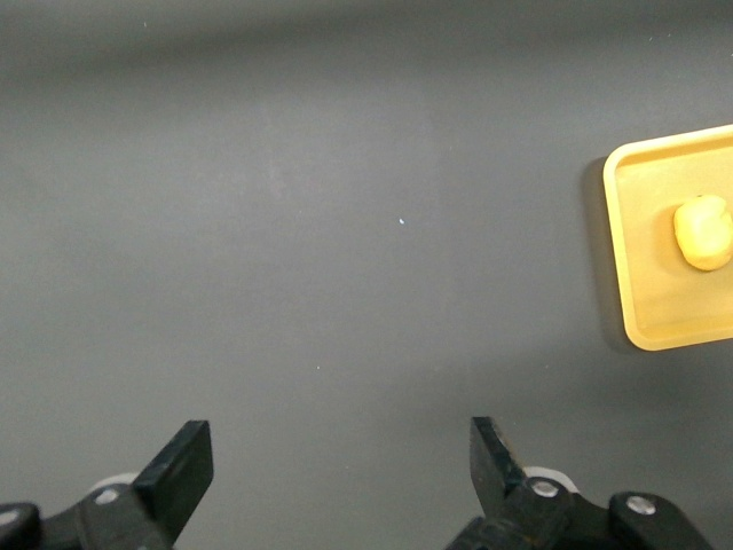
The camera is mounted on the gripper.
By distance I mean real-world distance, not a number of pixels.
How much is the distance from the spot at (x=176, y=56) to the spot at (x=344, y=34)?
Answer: Roughly 22.3 centimetres in a straight line.
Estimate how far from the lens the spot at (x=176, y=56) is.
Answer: The depth is 58.2 centimetres.
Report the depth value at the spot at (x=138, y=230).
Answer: That's 59.8 centimetres.
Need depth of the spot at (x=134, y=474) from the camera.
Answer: About 62.0 centimetres.
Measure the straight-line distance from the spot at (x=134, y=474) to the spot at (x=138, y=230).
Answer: About 34.3 centimetres apart.
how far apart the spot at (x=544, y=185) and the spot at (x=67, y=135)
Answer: Roughly 64.1 centimetres.
